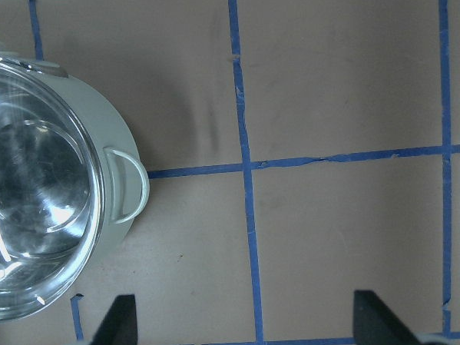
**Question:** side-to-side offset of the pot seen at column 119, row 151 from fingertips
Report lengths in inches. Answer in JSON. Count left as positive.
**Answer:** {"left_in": 4.0}

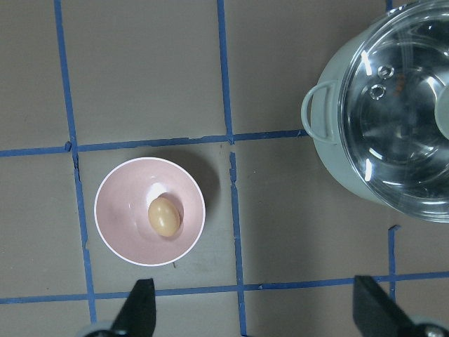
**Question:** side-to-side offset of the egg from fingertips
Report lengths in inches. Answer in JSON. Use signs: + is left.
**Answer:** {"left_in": 4.1}

